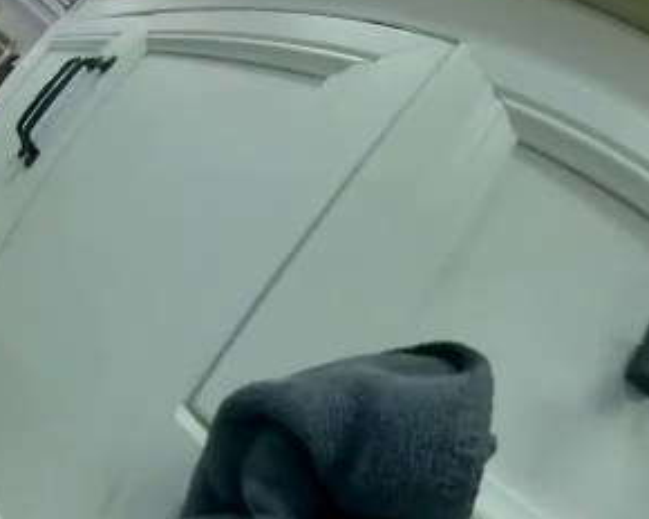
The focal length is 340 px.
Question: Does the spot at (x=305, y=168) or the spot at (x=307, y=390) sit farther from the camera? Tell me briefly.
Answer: It's the spot at (x=305, y=168).

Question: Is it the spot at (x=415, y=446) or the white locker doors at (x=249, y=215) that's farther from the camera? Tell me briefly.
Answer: The white locker doors at (x=249, y=215) is further.

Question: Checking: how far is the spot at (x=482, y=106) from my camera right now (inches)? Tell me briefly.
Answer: The spot at (x=482, y=106) sits about 5.6 inches away.

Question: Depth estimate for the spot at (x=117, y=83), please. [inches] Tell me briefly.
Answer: 9.7 inches, roughly.

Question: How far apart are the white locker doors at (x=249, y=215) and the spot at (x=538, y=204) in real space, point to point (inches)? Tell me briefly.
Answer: It comes to 4.5 inches.

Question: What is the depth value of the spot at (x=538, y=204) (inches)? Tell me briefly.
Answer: Depth: 4.7 inches.

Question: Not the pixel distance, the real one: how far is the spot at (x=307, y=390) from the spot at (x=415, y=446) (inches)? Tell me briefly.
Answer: Roughly 1.4 inches in a straight line.

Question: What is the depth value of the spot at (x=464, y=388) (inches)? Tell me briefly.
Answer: It's 3.4 inches away.

